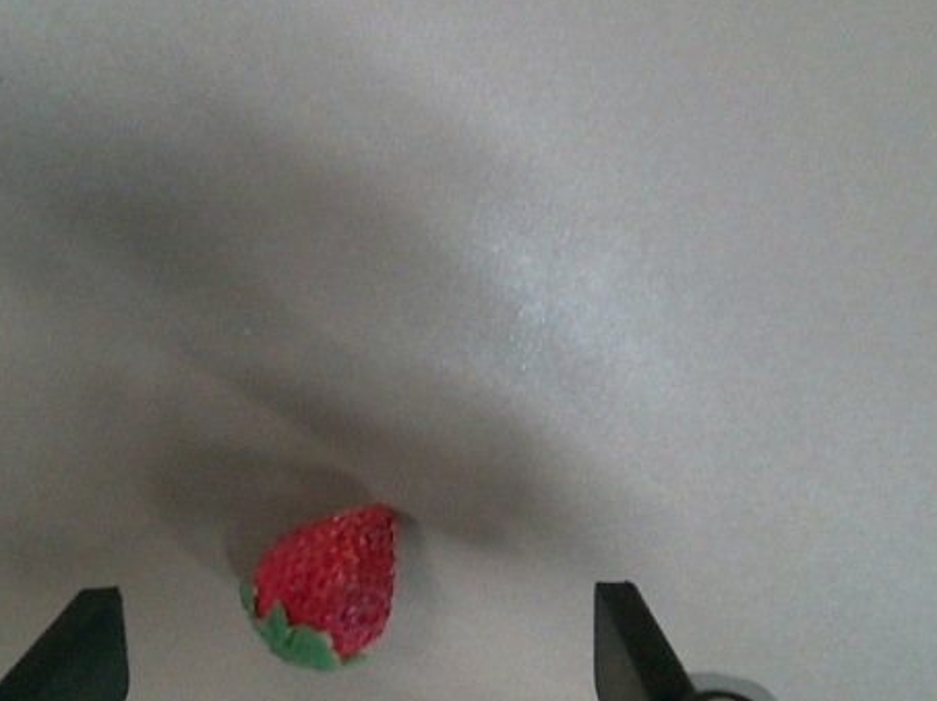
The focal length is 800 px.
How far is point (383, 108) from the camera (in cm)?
17.2
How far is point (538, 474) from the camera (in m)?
0.182
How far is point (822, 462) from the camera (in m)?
0.185
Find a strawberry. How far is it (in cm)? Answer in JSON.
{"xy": [315, 598], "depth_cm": 15.8}
